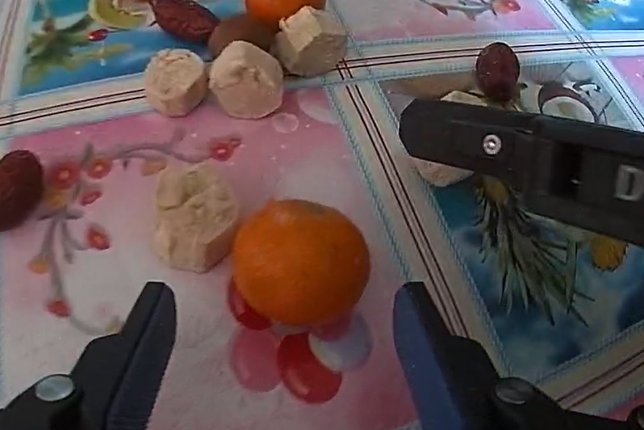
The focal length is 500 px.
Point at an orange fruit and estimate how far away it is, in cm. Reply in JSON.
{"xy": [303, 266], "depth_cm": 11.4}
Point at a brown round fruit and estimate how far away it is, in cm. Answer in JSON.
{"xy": [11, 189], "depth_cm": 13.6}
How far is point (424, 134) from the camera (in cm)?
14.0
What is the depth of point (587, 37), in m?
0.23
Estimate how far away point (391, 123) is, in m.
0.18
